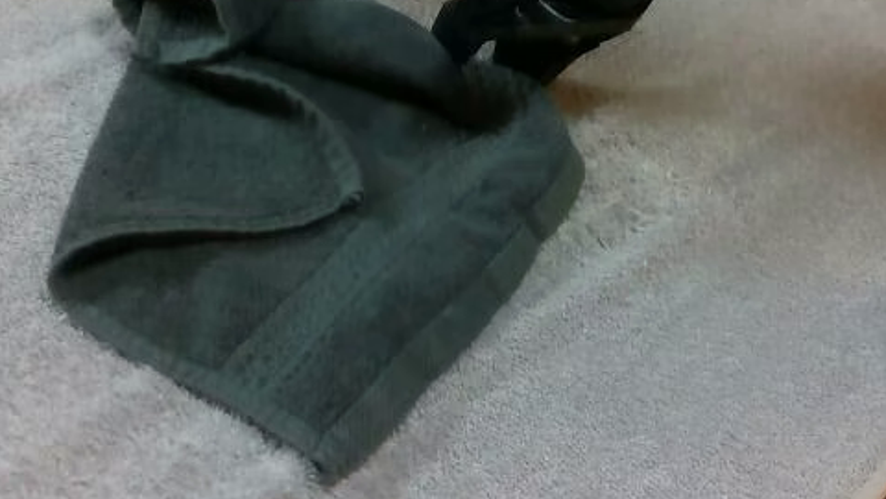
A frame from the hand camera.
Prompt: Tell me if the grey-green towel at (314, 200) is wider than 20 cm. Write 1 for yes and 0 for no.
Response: 0

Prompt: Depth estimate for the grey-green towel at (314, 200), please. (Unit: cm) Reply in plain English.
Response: It's roughly 43.3 cm from the lens.

